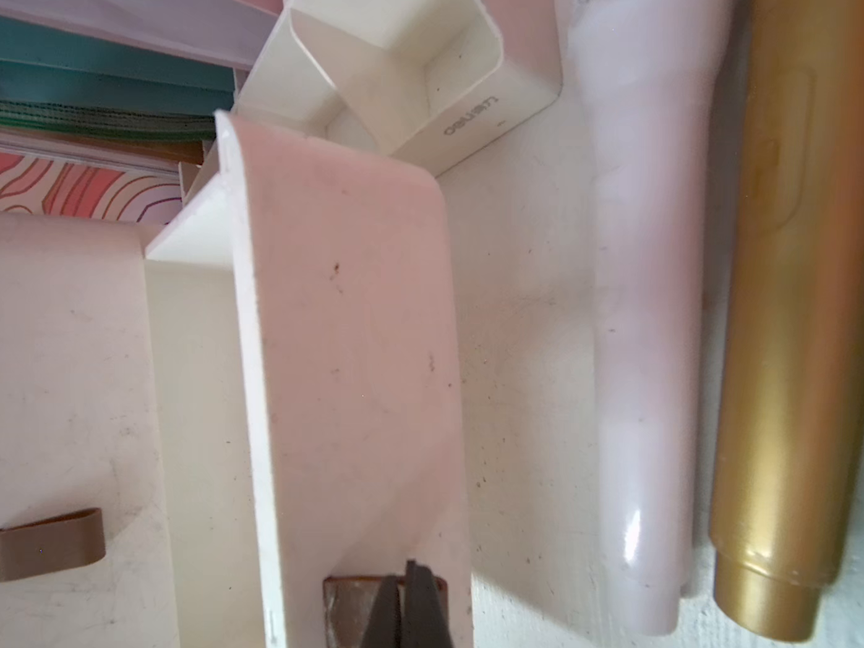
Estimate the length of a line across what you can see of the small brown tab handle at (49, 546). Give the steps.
True size ~ 2.2 cm
Edges: (44, 519), (55, 571)
Size in the image = sqrt((55 - 44)**2 + (571 - 519)**2) = 53 px
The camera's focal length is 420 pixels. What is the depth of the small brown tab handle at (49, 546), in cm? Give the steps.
Distance from the camera = focal length * true size / size in the image = 420 * 2.2 / 53 = 17.4 cm
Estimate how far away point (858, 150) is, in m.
0.103
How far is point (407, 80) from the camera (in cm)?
24.2
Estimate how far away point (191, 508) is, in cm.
21.9
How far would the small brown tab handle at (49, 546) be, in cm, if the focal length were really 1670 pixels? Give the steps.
Distance from the camera = focal length * true size / size in the image = 1670 * 2.2 / 53 = 69.3 cm
